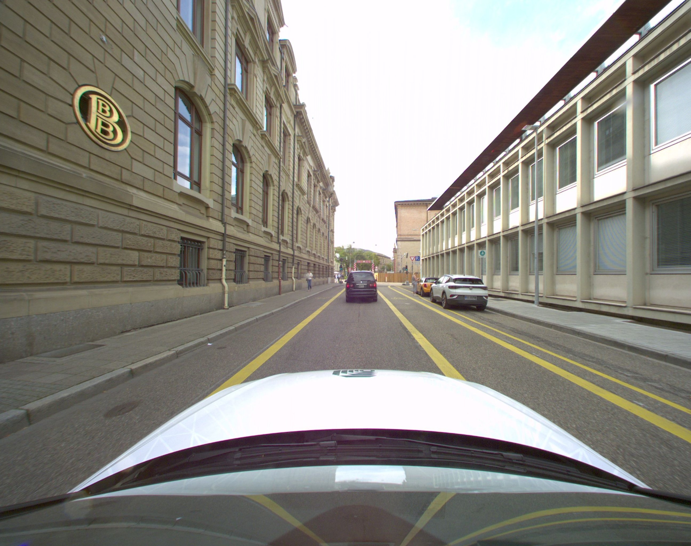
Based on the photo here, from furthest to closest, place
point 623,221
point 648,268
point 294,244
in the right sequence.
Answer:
point 294,244 > point 623,221 > point 648,268

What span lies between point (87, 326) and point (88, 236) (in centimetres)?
180

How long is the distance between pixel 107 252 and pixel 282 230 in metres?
14.6

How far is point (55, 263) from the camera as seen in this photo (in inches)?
188

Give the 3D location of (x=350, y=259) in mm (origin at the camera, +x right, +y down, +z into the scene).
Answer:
(40, -3754, 79617)

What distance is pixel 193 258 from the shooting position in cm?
948

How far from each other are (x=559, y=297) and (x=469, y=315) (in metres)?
4.72

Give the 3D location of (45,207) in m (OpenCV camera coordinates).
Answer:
(-5.42, -1.13, 4.60)

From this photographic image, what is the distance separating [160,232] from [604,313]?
14973 millimetres

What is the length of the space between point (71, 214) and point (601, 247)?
1563 cm

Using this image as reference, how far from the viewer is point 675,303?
7369 mm

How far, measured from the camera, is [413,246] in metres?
58.8

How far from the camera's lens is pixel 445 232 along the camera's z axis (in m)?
27.9

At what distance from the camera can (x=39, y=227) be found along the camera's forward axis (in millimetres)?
4490

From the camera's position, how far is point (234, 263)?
12097 millimetres

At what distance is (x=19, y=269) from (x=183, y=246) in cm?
437

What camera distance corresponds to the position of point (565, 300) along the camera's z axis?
11038 millimetres

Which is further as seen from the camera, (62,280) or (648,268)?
(648,268)

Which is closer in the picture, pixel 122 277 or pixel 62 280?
pixel 62 280

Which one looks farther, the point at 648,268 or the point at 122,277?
the point at 648,268

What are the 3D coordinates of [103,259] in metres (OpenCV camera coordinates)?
(-5.37, -0.26, 5.62)

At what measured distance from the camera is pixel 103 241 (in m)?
5.63

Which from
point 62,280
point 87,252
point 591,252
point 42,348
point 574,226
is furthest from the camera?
point 574,226
